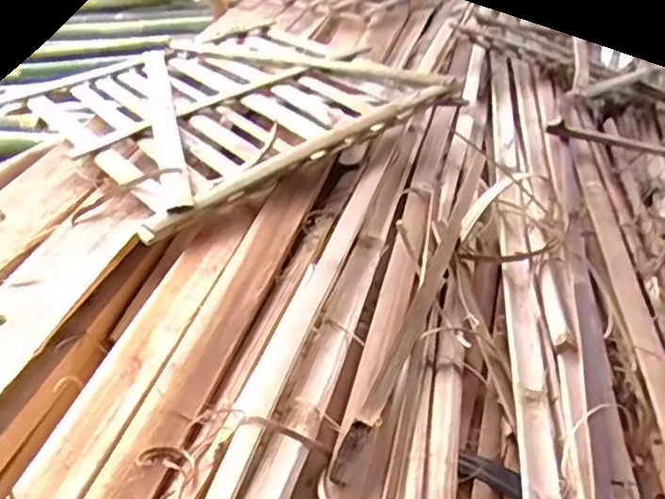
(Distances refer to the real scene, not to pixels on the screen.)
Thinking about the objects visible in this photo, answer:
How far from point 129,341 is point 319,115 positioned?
410mm

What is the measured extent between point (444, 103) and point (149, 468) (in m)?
0.640

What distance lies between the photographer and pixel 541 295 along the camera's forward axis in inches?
29.38

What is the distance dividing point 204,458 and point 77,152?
1.664 feet

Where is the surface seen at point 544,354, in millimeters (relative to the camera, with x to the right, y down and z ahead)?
(212, 105, 692)

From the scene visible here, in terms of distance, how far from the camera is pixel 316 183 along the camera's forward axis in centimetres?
86.5

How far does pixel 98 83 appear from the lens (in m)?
1.061

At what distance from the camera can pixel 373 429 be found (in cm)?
57.9

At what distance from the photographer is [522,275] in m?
0.767

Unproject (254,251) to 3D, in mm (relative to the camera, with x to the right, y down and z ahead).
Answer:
(-83, 3, 736)

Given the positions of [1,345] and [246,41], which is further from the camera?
[246,41]

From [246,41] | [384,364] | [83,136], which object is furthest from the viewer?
[246,41]

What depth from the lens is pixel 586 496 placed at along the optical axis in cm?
56.3

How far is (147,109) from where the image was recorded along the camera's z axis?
956mm

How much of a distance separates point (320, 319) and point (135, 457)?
0.710ft

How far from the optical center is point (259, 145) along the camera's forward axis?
0.862 meters

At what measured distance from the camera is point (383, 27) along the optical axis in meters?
1.187

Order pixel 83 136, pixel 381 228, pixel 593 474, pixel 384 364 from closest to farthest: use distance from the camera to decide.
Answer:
pixel 593 474 → pixel 384 364 → pixel 381 228 → pixel 83 136

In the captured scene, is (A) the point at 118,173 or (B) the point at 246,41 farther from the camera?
(B) the point at 246,41

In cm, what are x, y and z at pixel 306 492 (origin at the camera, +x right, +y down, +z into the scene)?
(-2.0, 19.2, 54.8)

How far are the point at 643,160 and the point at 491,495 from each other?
1.844ft

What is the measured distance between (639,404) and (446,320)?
7.76 inches

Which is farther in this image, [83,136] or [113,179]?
[83,136]
